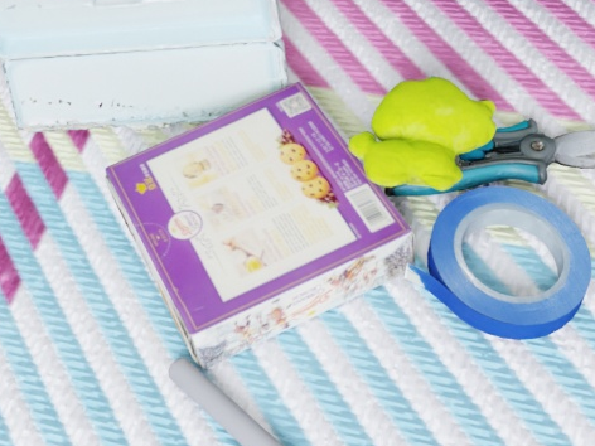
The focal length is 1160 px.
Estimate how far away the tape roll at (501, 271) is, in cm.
67.4
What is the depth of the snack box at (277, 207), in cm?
72.3
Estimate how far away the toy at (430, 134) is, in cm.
71.6
